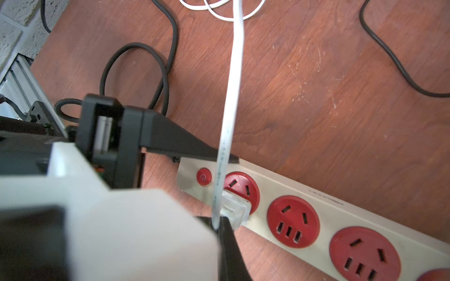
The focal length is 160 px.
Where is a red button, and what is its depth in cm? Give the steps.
Location: (204, 177)
Edge pixels: (200, 168), (207, 185)
Size in the image = sqrt((207 - 200)^2 + (185 - 168)^2) = 18 px
True size: about 1.6 cm
Depth = focal length * true size / size in the image = 160 * 1.6 / 18 = 14.2 cm
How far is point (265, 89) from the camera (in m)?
0.172
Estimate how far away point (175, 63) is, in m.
0.219
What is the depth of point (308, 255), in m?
0.117
